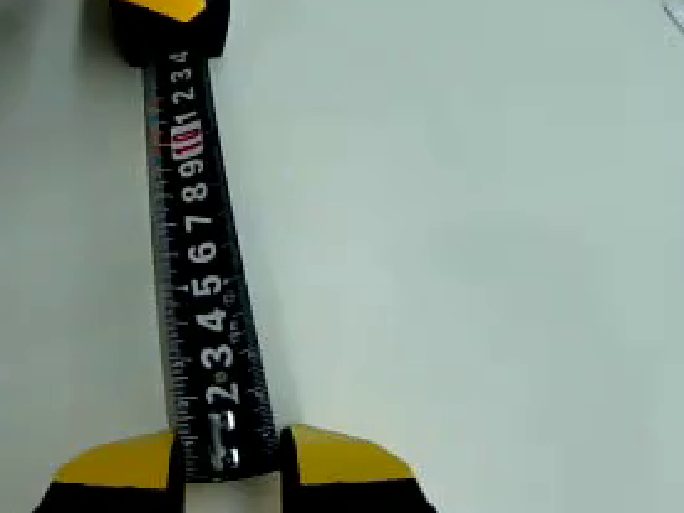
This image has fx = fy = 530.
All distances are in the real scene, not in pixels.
How far from point (226, 48) is point (524, 75)?
125 millimeters.

Q: distance between point (283, 303) and point (298, 266)?
13 millimeters.

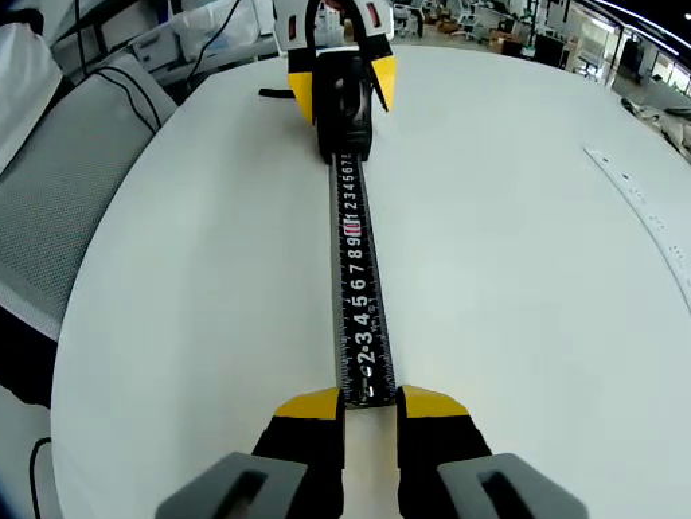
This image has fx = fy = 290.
How far from point (574, 365) is point (178, 425)?
228 millimeters.

Q: distance between point (272, 101) and point (390, 269)?
301 millimeters.

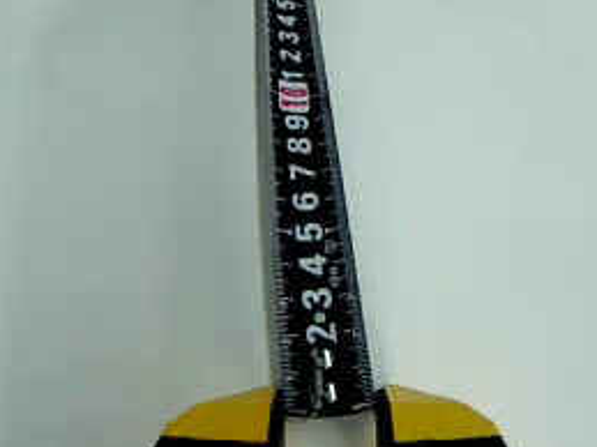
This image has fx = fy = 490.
How far from point (300, 275) is point (383, 273)?
28 millimeters.

Q: distance between point (399, 369) and point (169, 259)?
79 millimeters.

